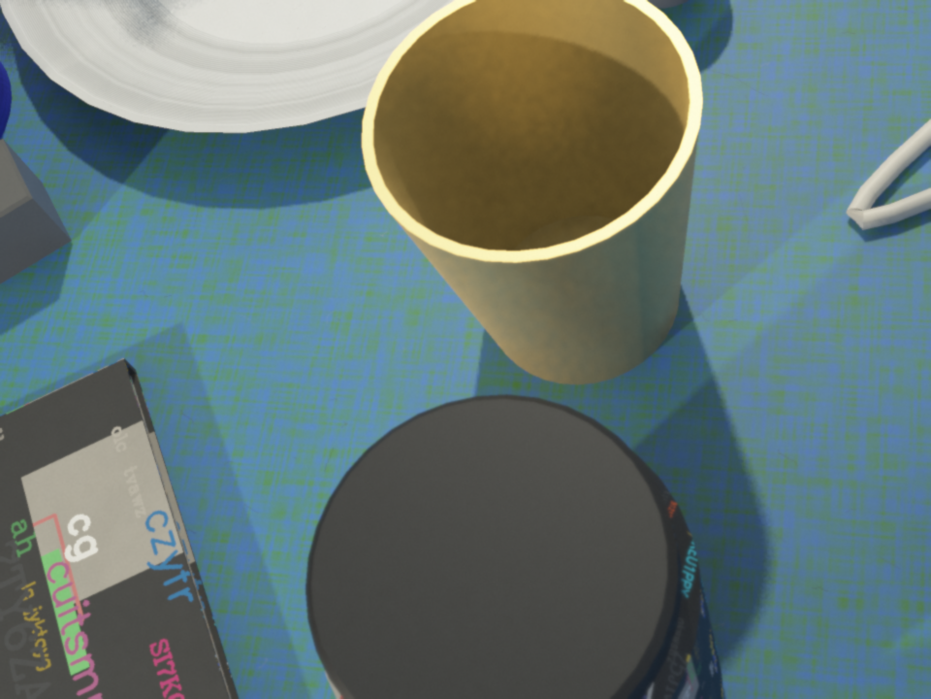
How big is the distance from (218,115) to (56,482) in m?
0.143

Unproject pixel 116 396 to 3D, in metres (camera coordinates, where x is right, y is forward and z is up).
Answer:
(-0.119, 0.466, -0.016)

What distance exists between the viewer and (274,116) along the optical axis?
49.0 centimetres

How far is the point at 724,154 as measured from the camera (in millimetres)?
468

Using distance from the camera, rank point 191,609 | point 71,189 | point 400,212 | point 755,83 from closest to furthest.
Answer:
point 400,212 < point 191,609 < point 755,83 < point 71,189

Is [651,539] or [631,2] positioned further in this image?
[631,2]

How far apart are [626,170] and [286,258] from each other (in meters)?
0.129

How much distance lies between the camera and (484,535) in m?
0.291

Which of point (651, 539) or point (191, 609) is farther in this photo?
point (191, 609)

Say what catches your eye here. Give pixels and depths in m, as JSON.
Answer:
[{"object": "cup", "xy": [545, 172], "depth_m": 0.446}]

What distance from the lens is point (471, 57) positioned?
400 mm

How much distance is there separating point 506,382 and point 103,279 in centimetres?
16.0

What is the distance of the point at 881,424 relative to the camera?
41.5 centimetres

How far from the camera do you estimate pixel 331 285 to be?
0.480 metres

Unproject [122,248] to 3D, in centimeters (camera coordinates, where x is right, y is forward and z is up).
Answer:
(-12.7, 50.7, 3.8)

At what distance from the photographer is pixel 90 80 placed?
518 mm

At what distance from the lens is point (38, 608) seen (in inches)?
17.21

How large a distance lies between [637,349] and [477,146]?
0.265 ft
